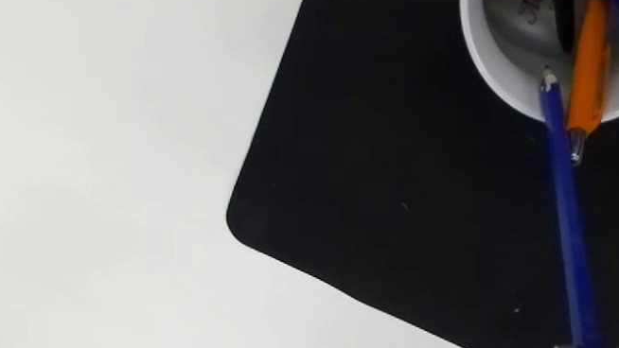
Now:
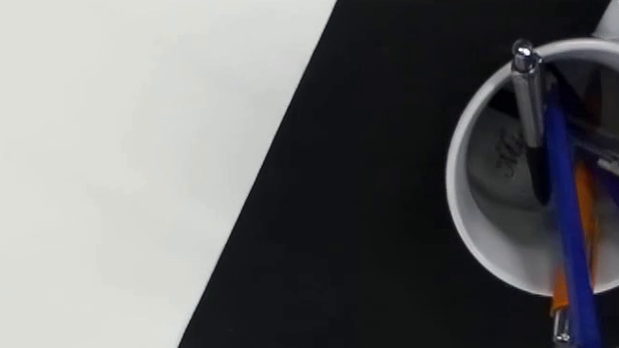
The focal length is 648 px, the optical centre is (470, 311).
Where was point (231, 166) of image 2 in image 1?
[268, 21]
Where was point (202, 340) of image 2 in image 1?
[250, 193]
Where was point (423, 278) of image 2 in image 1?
[452, 132]
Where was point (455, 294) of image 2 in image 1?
[483, 148]
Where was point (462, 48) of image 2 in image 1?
out of view
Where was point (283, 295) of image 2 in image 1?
[322, 151]
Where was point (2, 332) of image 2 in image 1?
[75, 188]
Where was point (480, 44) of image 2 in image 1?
out of view
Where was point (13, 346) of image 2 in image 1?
[86, 202]
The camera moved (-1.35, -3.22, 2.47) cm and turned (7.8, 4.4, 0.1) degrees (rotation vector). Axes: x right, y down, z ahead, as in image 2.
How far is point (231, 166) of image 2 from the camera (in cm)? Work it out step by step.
Match in image 1: (268, 21)
Lens distortion: small
Corrected for the turn = (268, 21) rotated by (-7.8, -4.4, -0.1) degrees = (223, 116)
Shift in y = 116 - 166 = -50 px
Pixels from centre = 116 - 311 = -195 px
Depth = (focal length * move down - pixels from centre * move ahead) / shift = (648 * (-3.22) - (-195) * 2.47) / (-50) = (-2086.56 - (-481.65)) / (-50) = -1604.91 / (-50) = 32.1 cm
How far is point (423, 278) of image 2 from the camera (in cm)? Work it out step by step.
Match in image 1: (452, 132)
Lens distortion: small
Corrected for the turn = (452, 132) rotated by (-7.8, -4.4, -0.1) degrees = (403, 224)
Shift in y = 224 - 278 = -54 px
Pixels from centre = 224 - 311 = -87 px
Depth = (focal length * move down - pixels from centre * move ahead) / shift = (648 * (-3.22) - (-87) * 2.47) / (-54) = (-2086.56 - (-214.89)) / (-54) = -1871.67 / (-54) = 34.7 cm
